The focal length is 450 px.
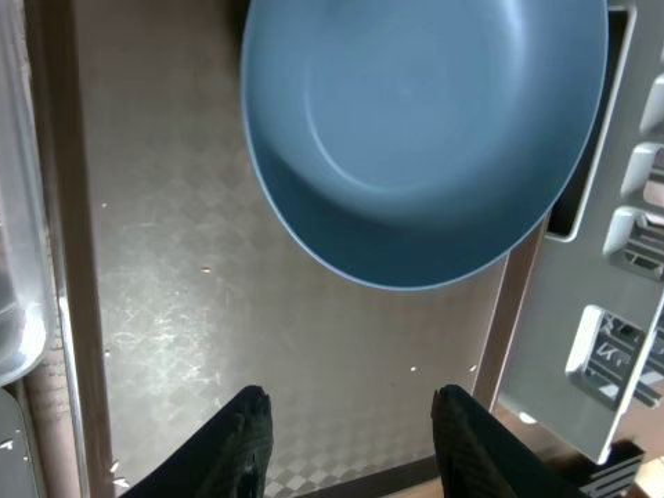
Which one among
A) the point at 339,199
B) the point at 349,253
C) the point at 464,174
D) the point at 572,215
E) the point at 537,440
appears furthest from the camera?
the point at 537,440

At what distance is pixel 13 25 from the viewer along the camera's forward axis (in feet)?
0.353

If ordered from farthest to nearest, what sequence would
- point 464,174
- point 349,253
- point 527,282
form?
point 527,282
point 464,174
point 349,253

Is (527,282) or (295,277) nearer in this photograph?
(295,277)

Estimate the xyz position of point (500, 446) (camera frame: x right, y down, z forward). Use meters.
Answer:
(0.026, 0.030, 0.068)

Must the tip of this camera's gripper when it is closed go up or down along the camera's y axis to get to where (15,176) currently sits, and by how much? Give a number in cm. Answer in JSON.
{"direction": "up", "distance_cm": 5.2}

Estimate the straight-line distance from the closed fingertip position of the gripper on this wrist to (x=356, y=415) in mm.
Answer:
252

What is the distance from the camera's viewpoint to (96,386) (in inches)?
9.57

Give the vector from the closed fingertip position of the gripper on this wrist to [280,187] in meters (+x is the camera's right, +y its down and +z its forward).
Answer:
(-0.027, -0.063, 0.118)

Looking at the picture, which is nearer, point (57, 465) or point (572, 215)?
point (57, 465)

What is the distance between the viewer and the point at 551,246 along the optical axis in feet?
1.060

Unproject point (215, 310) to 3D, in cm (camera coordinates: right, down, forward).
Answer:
(-6.6, 3.5, 25.6)

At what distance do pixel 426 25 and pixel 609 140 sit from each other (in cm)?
14.0

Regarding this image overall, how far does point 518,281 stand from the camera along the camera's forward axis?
33.7 centimetres

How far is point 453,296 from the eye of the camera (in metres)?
0.326

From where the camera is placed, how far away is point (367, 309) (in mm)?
298

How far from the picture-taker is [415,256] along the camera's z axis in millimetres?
258

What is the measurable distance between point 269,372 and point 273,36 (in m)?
0.193

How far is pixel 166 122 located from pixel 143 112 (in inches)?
0.42

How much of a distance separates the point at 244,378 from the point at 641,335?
25.0 centimetres

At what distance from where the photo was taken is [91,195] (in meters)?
0.210

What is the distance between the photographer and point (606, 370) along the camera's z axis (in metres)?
0.303

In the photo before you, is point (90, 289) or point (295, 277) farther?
point (295, 277)

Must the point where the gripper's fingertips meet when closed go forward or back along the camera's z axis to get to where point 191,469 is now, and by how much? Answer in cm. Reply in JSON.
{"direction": "back", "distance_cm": 3.2}

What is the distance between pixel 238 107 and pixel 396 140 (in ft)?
0.300

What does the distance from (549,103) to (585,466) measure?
1.470ft

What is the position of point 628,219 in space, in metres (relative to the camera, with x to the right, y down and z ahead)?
(0.191, -0.019, 0.280)
